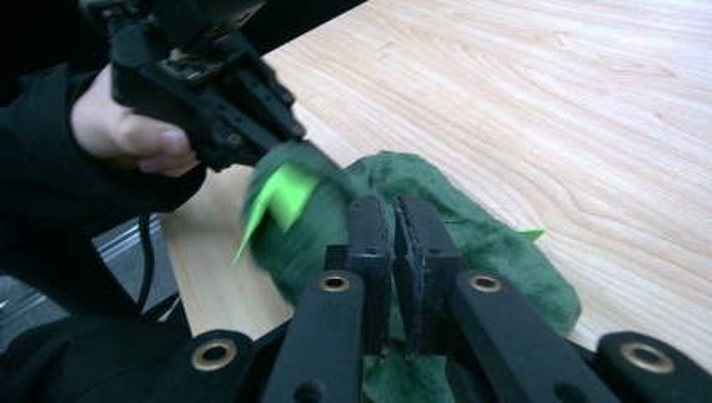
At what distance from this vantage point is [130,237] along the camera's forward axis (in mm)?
1408

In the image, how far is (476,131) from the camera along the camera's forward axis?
0.305 m

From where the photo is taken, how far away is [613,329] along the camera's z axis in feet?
0.599

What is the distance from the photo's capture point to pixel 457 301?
0.224 ft

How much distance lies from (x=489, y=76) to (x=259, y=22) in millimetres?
419

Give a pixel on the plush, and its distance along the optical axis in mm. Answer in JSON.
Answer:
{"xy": [504, 259], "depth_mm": 165}

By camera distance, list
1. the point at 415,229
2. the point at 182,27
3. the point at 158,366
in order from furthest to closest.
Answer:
the point at 158,366 → the point at 182,27 → the point at 415,229

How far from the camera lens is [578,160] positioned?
0.848ft

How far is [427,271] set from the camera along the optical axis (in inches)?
2.98

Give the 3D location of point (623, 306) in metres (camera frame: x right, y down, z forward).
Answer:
(0.140, 0.055, 0.188)

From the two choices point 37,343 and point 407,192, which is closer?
point 407,192

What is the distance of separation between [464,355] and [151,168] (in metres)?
0.219

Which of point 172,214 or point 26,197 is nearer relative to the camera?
point 26,197

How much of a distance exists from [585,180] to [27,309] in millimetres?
1654

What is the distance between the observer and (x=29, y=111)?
0.706ft

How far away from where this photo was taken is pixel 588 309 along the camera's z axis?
19.2 cm

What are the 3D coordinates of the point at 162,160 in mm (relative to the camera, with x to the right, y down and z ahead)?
(-114, -24, 215)
